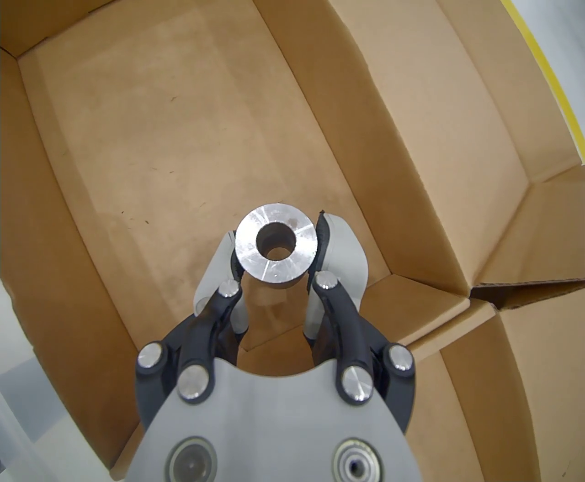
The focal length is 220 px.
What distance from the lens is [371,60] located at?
104mm

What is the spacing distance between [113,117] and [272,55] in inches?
5.10

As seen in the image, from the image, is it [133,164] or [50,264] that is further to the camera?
[133,164]

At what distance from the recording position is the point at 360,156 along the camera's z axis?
0.137m

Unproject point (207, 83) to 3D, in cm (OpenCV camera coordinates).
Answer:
(-5.9, -11.2, 16.0)

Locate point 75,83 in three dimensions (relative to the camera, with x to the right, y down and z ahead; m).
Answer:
(-0.162, -0.116, 0.154)

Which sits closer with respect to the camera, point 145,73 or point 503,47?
point 145,73

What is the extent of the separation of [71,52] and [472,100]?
0.326 m

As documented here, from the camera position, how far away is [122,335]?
15.2cm

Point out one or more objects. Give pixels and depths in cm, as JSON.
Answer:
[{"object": "cardboard box", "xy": [160, 160], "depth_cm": 15.9}]

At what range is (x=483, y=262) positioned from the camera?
0.362 feet

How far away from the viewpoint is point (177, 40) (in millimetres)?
159

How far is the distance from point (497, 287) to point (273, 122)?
17.5cm

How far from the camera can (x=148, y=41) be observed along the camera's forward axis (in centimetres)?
15.7

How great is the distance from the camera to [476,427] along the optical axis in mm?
162

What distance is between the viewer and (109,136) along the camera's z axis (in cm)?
15.7

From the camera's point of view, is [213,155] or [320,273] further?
[213,155]

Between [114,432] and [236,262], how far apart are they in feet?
0.396
